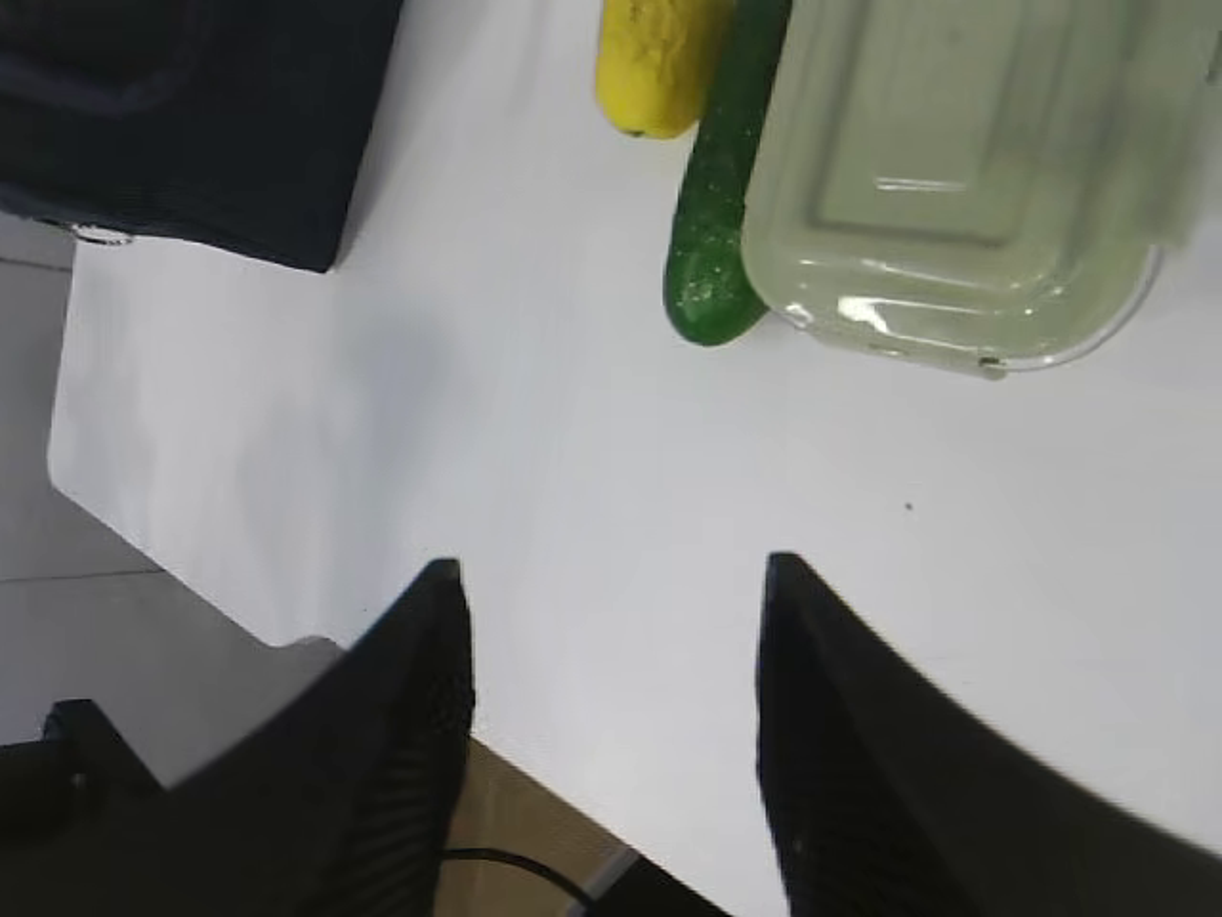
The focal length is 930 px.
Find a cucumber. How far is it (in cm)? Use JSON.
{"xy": [724, 201], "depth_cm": 28.9}
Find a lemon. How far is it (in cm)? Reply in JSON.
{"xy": [653, 63], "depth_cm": 31.0}
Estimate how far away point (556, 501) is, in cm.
38.3
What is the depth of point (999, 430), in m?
0.265
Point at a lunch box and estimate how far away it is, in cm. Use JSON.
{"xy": [955, 172], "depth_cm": 21.8}
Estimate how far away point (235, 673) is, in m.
1.588
